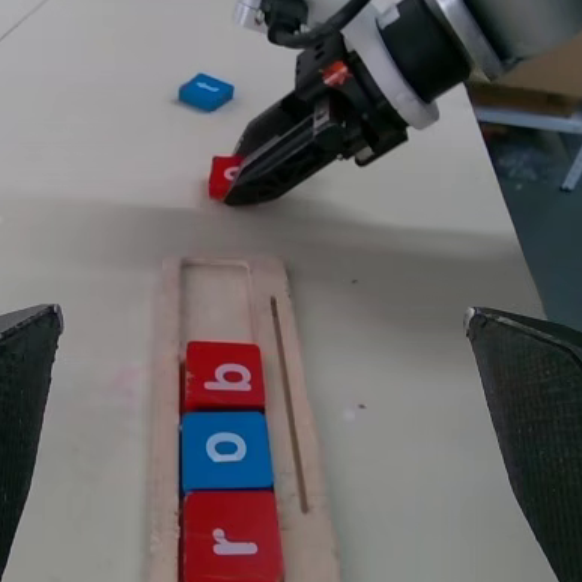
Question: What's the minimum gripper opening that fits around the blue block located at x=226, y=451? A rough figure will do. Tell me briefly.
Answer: Probably around 3 cm.

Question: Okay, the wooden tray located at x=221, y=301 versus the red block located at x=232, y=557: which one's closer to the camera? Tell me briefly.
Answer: Should be the red block.

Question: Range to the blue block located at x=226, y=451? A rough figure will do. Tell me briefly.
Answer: Close to 21 cm.

